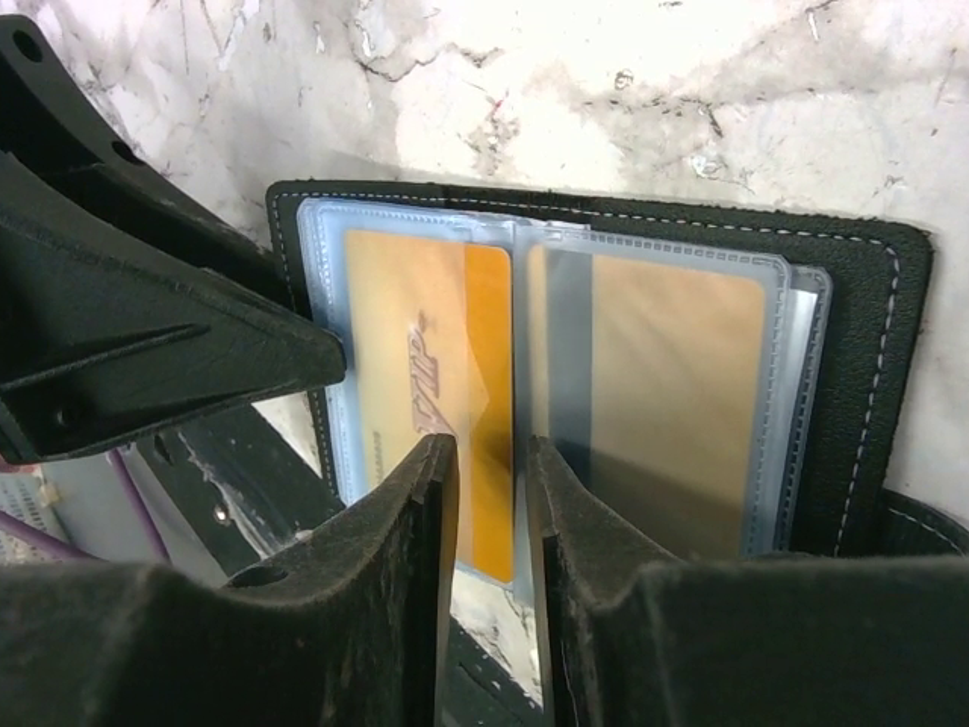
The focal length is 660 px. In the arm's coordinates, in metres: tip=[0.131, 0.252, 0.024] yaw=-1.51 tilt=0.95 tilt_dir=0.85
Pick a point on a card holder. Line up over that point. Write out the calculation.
Card holder: pixel (851, 521)
Going straight down, the gripper lands at: (518, 440)
Gap right in the image ≈ 0.072 m
Gap up in the image ≈ 0.004 m
Image right, in the arm's axes = (cos(yaw), sin(yaw)) = (cos(-1.51), sin(-1.51)) = (0.061, -0.998)
Image up, in the arm's axes = (-sin(yaw), cos(yaw)) = (0.998, 0.061)
Move = gap right × image right + gap up × image up = 0.072 × (0.061, -0.998) + 0.004 × (0.998, 0.061) = (0.008, -0.072) m
New position = tip + move = (0.131, 0.252) + (0.008, -0.072) = (0.139, 0.180) m
Distance to move = √(0.008² + (-0.072)²) = 0.072 m
Lined up already (within 0.02 m)? 0.072 ≥ 0.02, so no
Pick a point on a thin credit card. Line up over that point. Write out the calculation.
Thin credit card: pixel (427, 287)
Going straight down, the gripper lands at: (518, 440)
Gap right in the image ≈ -0.027 m
Gap up in the image ≈ 0.034 m
Image right, in the arm's axes = (cos(yaw), sin(yaw)) = (cos(-1.51), sin(-1.51)) = (0.061, -0.998)
Image up, in the arm's axes = (-sin(yaw), cos(yaw)) = (0.998, 0.061)
Move = gap right × image right + gap up × image up = -0.027 × (0.061, -0.998) + 0.034 × (0.998, 0.061) = (0.032, 0.029) m
New position = tip + move = (0.131, 0.252) + (0.032, 0.029) = (0.163, 0.281) m
Distance to move = √(0.032² + 0.029²) = 0.043 m
Lined up already (within 0.02 m)? 0.043 ≥ 0.02, so no
